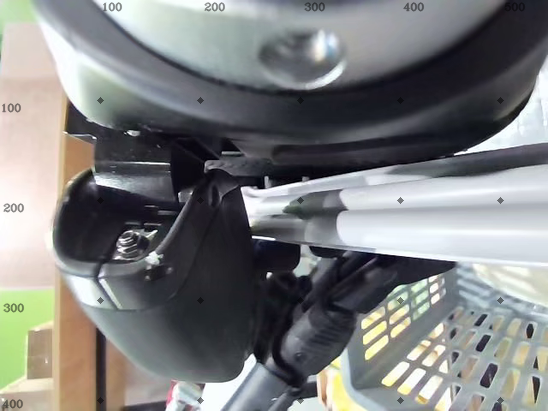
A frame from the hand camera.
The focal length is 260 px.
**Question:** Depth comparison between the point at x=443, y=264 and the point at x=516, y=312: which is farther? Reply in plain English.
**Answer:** the point at x=516, y=312

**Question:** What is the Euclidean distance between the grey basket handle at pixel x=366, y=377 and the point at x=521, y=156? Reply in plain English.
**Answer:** The distance is about 25.3 cm.

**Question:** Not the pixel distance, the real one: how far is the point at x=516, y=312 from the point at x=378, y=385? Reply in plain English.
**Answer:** I'd say 16.8 cm.

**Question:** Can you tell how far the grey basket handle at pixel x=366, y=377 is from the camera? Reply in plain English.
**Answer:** 24.5 cm from the camera.

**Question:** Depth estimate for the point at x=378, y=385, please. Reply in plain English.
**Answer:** I'd say 24.3 cm.

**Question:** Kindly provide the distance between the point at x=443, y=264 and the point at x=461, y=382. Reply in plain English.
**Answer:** Straight line: 17.1 cm.

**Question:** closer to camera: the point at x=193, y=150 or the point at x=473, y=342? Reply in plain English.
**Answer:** The point at x=193, y=150 sits closer.

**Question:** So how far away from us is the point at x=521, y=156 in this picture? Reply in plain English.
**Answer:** Estimated at 5.9 cm.

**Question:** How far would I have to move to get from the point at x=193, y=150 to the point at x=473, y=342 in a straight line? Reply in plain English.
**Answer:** Estimated: 32.2 cm.

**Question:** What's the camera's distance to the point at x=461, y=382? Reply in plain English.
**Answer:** Somewhere near 21.9 cm.

